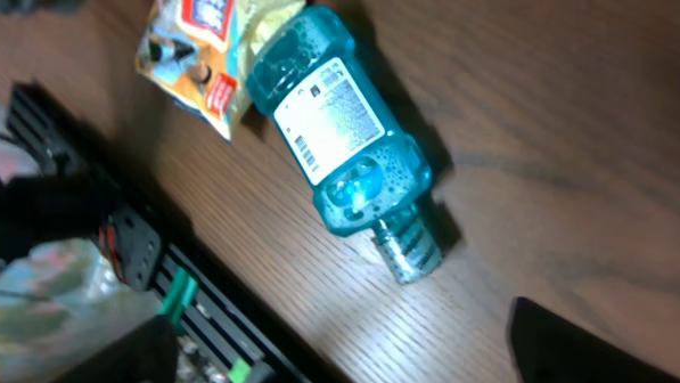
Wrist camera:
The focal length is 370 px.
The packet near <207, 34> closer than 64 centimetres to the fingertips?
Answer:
Yep.
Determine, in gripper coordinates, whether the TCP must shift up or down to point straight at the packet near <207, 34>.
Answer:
In the end effector's frame, pointing straight at the packet near <207, 34> requires the gripper to move up.
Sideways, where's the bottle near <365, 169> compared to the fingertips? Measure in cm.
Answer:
Probably 1.7 centimetres to the right.
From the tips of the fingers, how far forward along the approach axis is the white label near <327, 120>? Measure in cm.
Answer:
About 14.7 centimetres, forward only.
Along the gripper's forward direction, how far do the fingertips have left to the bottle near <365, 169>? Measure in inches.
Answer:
Around 4.9 inches to go.
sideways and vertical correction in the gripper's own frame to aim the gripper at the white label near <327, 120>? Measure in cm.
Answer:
Shift 0.4 centimetres to the left and 2.5 centimetres up.
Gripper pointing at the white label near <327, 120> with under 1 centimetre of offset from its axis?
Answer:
Nope.
